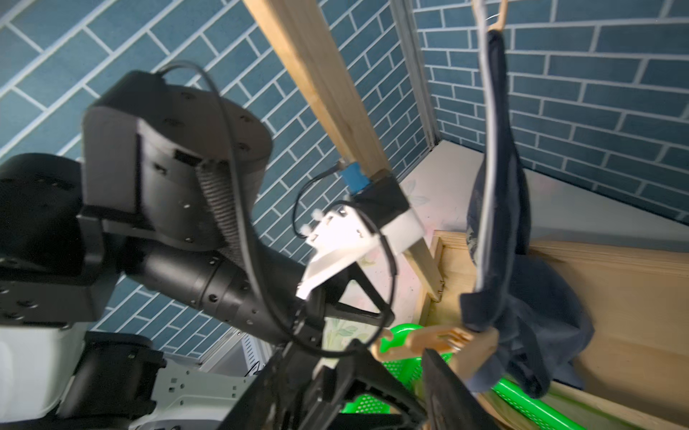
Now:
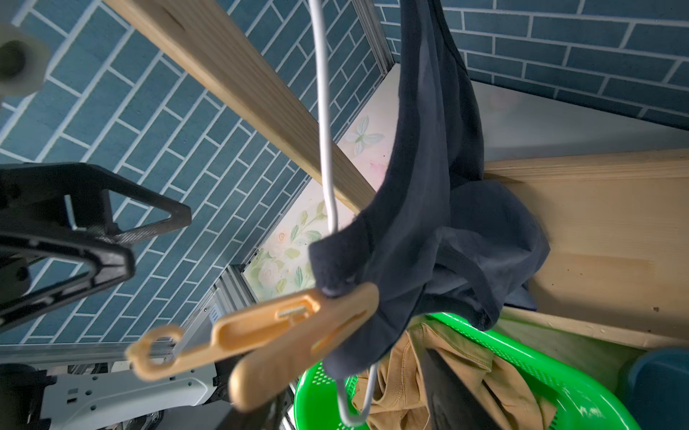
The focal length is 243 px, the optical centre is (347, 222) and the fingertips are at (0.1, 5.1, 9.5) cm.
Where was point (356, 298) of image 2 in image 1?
[491, 335]
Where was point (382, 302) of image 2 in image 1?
[498, 344]
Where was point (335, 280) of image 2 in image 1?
[481, 321]
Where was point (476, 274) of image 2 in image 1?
[531, 340]
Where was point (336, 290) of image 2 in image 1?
[480, 327]
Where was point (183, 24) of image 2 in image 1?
[353, 132]
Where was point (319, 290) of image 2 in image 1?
[464, 326]
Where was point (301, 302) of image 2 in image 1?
[449, 332]
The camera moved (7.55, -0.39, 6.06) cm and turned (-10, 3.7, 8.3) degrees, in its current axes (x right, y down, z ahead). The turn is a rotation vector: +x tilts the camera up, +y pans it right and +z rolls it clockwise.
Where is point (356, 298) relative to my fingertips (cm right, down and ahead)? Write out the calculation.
In image 1: (491, 335)
Lens distortion: small
Corrected for the turn = (491, 335) rotated by (10, -3.7, -8.3) degrees = (474, 266)
Disparity in x = 474 − 356 = 118 px
Pixels from centre = 474 − 347 = 127 px
Depth = (focal length × move right − pixels from centre × move ahead) ÷ disparity = (243 × 7.55 − 127 × 6.06) ÷ 118 = (1834.65 − 769.62) ÷ 118 = 1065.03 ÷ 118 = 9.0 cm
Right of the camera ≈ 0.3 cm
Down from the camera ≈ 2.6 cm
From the fingertips = (right, down, depth) − fingertips = (0.3, 2.6, 9.0) − (0.1, 5.1, 9.5) = (0.2, -2.5, -0.5) cm
Would closing now pinch that exact spot? no
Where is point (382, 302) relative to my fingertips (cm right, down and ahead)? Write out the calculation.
In image 1: (498, 344)
Lens distortion: small
Corrected for the turn = (498, 344) rotated by (10, -3.7, -8.3) degrees = (480, 272)
Disparity in x = 480 − 382 = 98 px
Pixels from centre = 480 − 347 = 133 px
Depth = (focal length × move right − pixels from centre × move ahead) ÷ disparity = (243 × 7.55 − 133 × 6.06) ÷ 98 = (1834.65 − 805.98) ÷ 98 = 1028.67 ÷ 98 = 10.5 cm
Right of the camera ≈ 1.5 cm
Down from the camera ≈ 3.2 cm
From the fingertips = (right, down, depth) − fingertips = (1.5, 3.2, 10.5) − (0.1, 5.1, 9.5) = (1.4, -1.9, 1.0) cm
Would closing now pinch that exact spot? no
